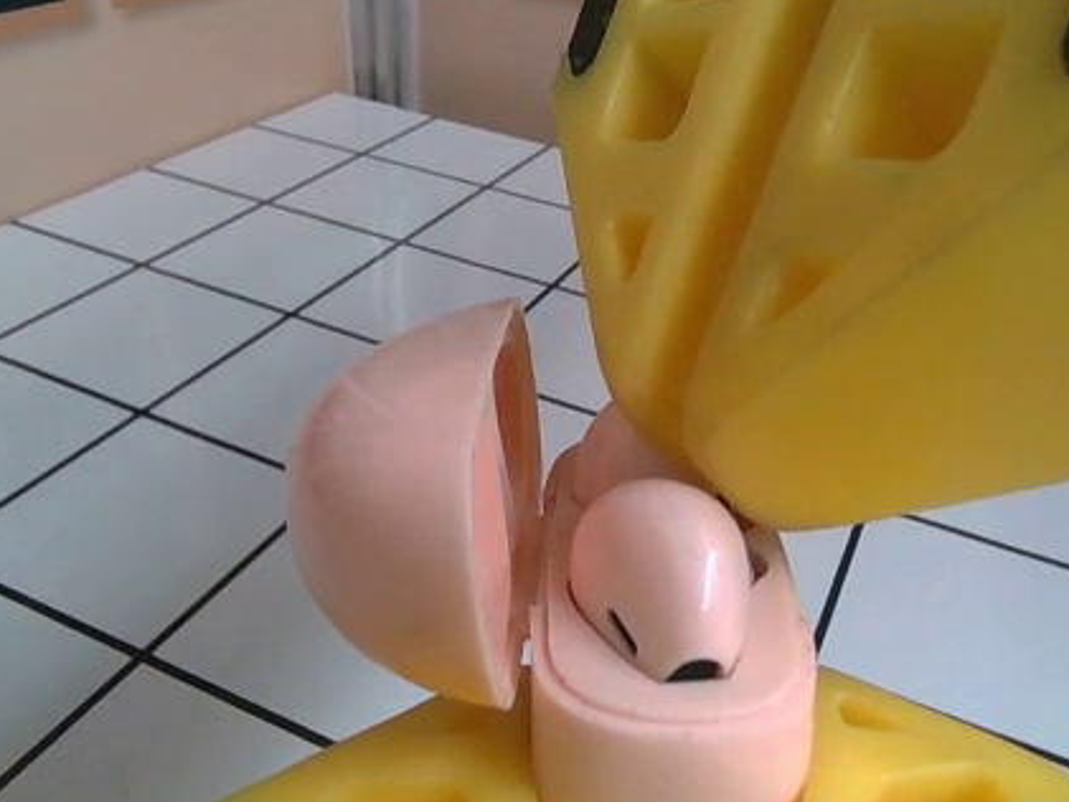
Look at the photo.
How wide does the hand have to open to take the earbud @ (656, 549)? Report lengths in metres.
0.012 metres.
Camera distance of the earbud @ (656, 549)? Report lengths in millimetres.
65 millimetres.
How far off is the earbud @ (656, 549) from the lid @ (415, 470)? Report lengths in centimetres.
1.6 centimetres.
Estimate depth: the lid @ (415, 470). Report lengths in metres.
0.063 metres.
